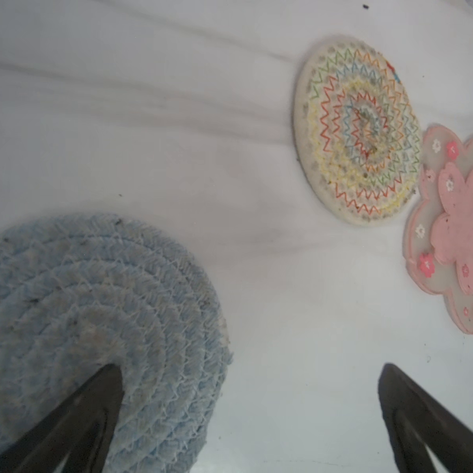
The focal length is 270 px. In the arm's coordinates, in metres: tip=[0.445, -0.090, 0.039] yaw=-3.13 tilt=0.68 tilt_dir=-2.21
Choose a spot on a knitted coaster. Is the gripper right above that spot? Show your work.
Knitted coaster: pixel (52, 335)
Spot straight below the gripper: (218, 352)
Gap right in the picture: about -0.063 m
Gap up in the picture: about 0.017 m
Picture right, in the arm's axes = (cos(yaw), sin(yaw)) = (cos(-3.13), sin(-3.13)) = (-1.000, -0.012)
Picture up, in the arm's axes = (-sin(yaw), cos(yaw)) = (0.012, -1.000)
Move = gap right * picture right + gap up * picture up = -0.063 * (-1.000, -0.012) + 0.017 * (0.012, -1.000) = (0.063, -0.016) m
Target = tip + move = (0.445, -0.090) + (0.063, -0.016) = (0.508, -0.106) m
Length of the move = sqrt(0.063^2 + (-0.016)^2) = 0.065 m
Lined up (within 0.02 m)? 0.065 >= 0.02, so no
